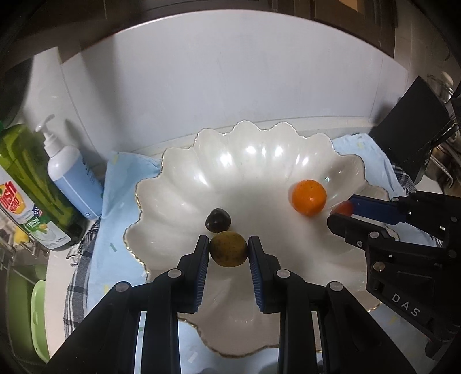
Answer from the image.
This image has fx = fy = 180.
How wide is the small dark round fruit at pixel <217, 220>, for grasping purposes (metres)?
0.03 m or so.
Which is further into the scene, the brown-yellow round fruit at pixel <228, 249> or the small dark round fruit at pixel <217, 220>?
My answer is the small dark round fruit.
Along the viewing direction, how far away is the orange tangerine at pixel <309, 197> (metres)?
Depth: 0.19 m.
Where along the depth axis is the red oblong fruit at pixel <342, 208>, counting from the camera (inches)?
About 5 in.
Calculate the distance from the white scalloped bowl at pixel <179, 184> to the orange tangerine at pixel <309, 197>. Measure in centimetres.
Somewhere around 16 cm.
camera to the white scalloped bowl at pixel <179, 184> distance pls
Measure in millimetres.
Depth: 220 mm.
